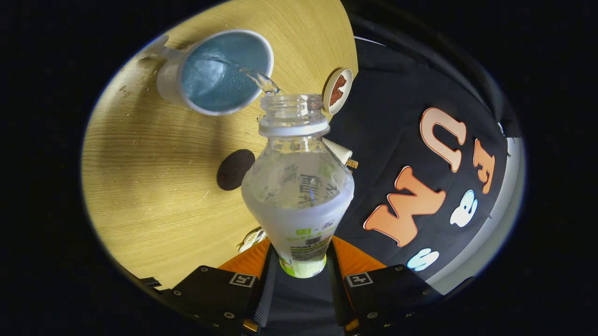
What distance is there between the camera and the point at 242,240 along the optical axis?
446 mm

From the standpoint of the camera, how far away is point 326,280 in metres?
0.642

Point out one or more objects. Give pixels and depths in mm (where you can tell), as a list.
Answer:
- clear plastic bottle (299, 186)
- round wooden table (154, 186)
- dark round coaster (234, 169): 264 mm
- white cup (215, 71)

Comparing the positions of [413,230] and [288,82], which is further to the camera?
[413,230]

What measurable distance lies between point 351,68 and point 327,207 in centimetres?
64.0

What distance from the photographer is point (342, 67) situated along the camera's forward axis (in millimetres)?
388

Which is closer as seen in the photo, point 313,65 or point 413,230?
point 313,65

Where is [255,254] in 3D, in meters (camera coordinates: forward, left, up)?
(0.106, 0.039, -0.076)

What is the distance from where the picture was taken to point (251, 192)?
7.3 centimetres

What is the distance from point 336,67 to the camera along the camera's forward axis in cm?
35.7

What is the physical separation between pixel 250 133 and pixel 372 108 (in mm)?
616

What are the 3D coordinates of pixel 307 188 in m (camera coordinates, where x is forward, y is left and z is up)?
(0.067, -0.002, -0.007)

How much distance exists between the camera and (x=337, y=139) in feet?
2.192

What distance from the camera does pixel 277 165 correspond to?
0.230ft

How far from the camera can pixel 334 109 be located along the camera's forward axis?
500 mm

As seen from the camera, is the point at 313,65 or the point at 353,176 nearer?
the point at 313,65

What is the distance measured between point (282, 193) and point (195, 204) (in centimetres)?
24.1
